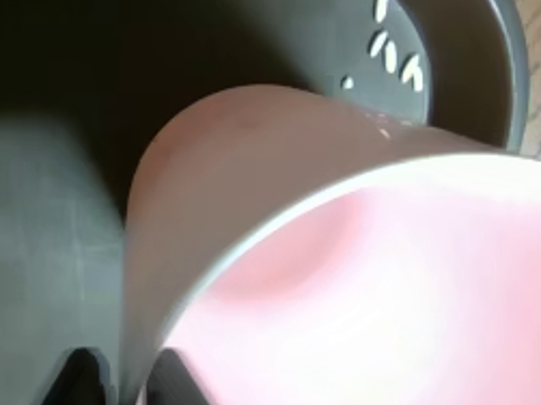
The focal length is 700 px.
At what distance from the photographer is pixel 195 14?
0.484ft

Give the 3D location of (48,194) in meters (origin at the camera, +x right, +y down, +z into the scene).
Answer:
(-0.050, -0.001, 0.153)

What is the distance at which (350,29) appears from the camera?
0.159 m

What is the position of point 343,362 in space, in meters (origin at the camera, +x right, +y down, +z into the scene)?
(0.014, 0.032, 0.149)

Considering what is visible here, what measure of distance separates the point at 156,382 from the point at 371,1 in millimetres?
107

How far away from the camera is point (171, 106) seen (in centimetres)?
15.4

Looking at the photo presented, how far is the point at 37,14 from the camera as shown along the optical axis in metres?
0.138

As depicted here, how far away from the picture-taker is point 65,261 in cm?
16.1

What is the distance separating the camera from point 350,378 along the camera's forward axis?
5.77 inches

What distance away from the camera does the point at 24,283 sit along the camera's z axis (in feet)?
0.524

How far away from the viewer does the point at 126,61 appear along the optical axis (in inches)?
5.79

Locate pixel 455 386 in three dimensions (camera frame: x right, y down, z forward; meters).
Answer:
(0.031, 0.032, 0.136)

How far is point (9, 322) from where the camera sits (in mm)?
162
